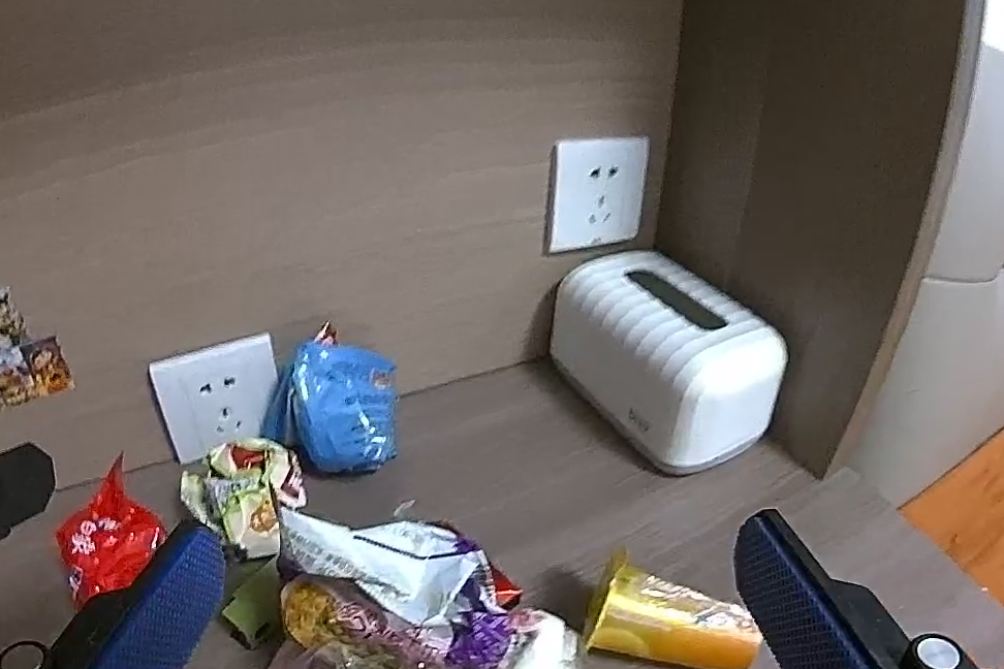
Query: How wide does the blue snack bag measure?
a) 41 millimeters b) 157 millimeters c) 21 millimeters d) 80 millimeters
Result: d
